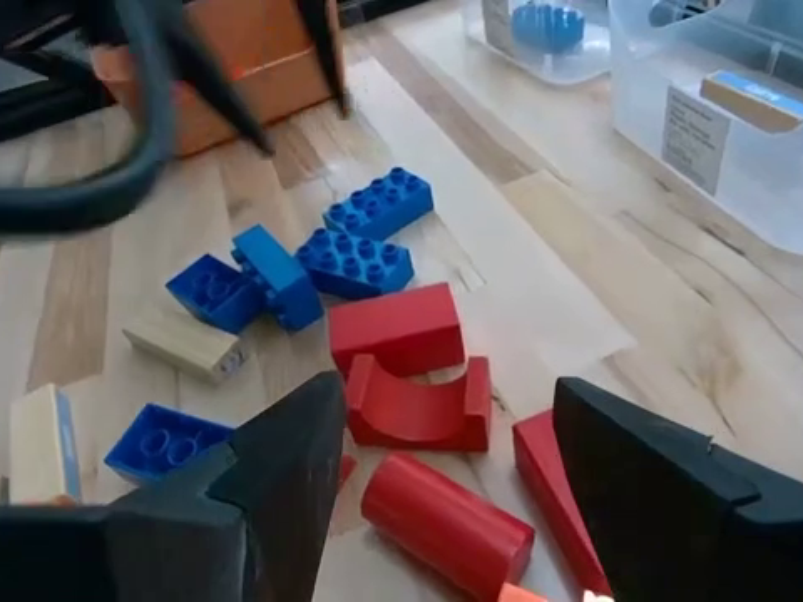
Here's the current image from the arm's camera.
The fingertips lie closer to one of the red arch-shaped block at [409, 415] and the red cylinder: the red cylinder.
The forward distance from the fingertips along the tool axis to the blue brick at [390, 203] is 9.7 inches.
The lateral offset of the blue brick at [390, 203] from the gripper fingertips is 0.9 inches to the left.
